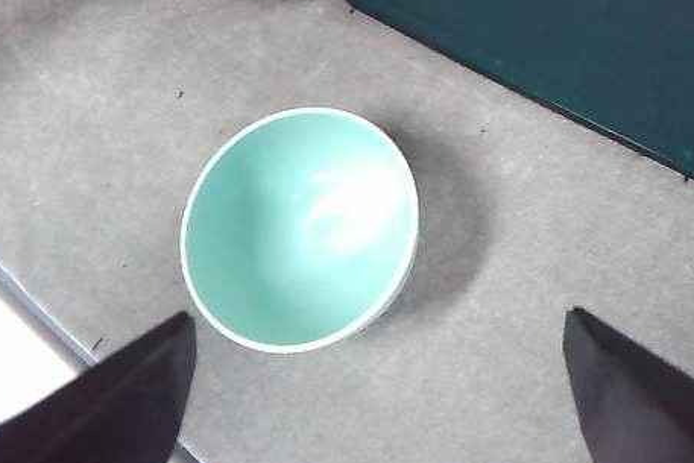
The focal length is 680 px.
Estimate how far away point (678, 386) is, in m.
0.092
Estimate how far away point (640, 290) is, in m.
0.322
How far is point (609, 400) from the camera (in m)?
0.102
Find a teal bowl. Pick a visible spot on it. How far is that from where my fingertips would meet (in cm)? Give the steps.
Where the fingertips would meet: pixel (385, 332), depth: about 12.3 cm
Teal bowl: pixel (301, 216), depth: about 38.2 cm
Ahead = object depth - fingertip depth = 38.2 - 12.3 = 25.9 cm
Right of the fingertips: about -4.5 cm
Down from the fingertips: about -0.2 cm
Total distance = sqrt(ahead^2 + right^2 + down^2) = sqrt(25.9^2 + (-4.5)^2 + (-0.2)^2) = 26.3 cm
